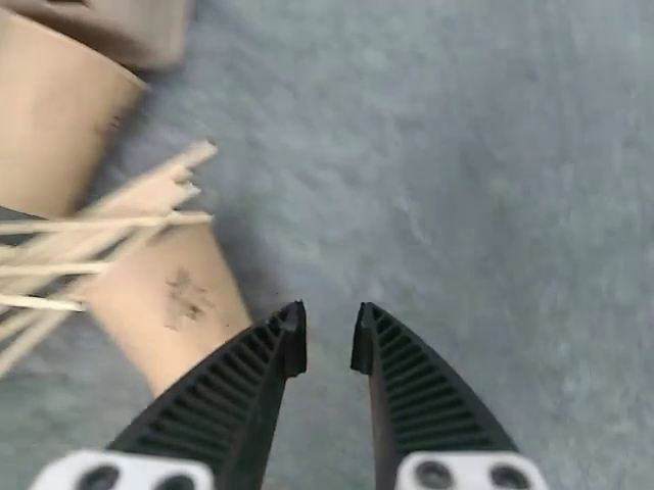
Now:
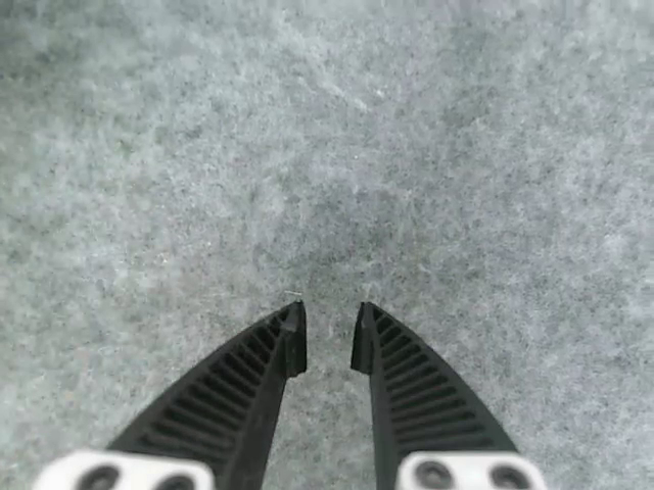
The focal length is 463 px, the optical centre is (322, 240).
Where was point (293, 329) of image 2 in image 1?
on the gripper
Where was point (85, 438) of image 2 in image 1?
hidden
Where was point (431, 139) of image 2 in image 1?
[463, 255]
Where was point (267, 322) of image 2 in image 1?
on the gripper
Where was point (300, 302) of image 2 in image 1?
on the gripper
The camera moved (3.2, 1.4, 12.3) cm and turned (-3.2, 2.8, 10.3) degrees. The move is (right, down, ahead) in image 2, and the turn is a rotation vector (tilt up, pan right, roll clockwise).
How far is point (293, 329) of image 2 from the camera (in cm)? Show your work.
In image 1: it moves with the camera, so can't triangulate
Depth ≈ 12.2 cm
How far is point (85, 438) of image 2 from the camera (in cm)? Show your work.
In image 1: hidden, so can't triangulate
Depth ≈ 14.6 cm
